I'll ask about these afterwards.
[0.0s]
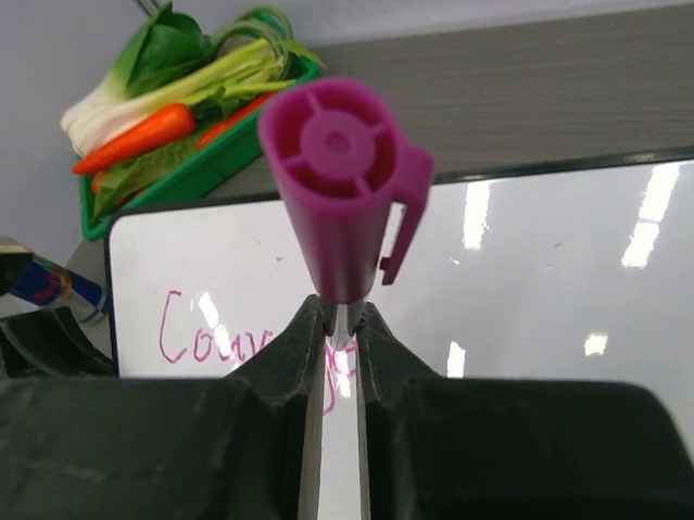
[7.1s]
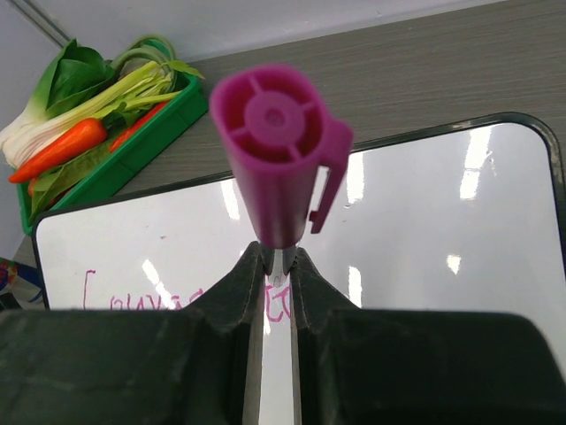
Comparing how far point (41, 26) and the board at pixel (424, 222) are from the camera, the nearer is the board at pixel (424, 222).
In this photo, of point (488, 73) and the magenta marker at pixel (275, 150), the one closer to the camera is the magenta marker at pixel (275, 150).
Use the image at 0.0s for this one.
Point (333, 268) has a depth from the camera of 7.3cm.
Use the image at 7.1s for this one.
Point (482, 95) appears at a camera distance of 39.9cm.
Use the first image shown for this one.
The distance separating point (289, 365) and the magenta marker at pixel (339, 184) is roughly 4.8cm.
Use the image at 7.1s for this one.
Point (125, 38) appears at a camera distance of 71.5cm.
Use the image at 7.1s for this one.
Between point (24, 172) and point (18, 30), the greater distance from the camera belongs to point (18, 30).
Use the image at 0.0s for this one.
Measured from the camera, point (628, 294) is 17.9cm away.
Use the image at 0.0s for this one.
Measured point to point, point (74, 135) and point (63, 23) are 21.9cm apart.
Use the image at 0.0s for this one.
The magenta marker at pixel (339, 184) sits 5.3cm from the camera.
